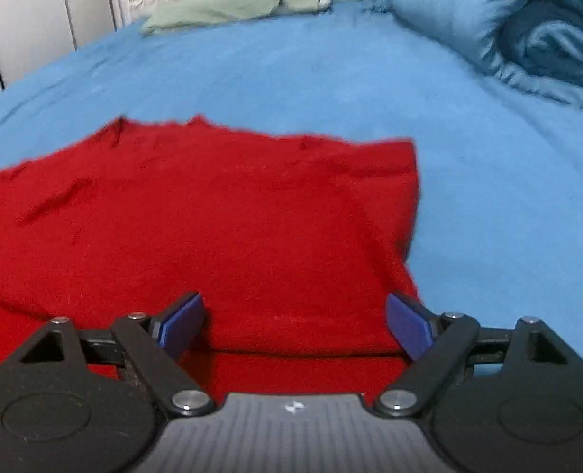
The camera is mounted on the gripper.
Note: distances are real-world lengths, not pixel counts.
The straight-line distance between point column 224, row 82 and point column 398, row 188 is 33 cm.
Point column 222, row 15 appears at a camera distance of 99 cm.
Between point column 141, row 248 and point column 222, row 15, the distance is 110 cm.
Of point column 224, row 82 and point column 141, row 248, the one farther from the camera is point column 224, row 82.
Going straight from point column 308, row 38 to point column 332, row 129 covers 45 cm.
